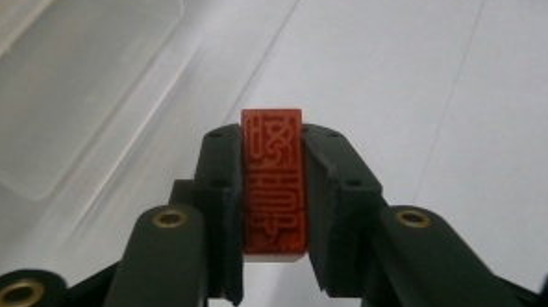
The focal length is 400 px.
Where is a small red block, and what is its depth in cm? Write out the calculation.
Position in the image: (273, 178)
Edges: (274, 110), (274, 254)
Span in the image = 254 − 110 = 144 px
Actual span ≈ 4.0 cm
Depth = focal length × actual span / span in the image = 400 × 4.0 / 144 = 11.1 cm
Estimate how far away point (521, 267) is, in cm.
15.3
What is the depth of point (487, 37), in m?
0.201
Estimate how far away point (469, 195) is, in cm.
16.7
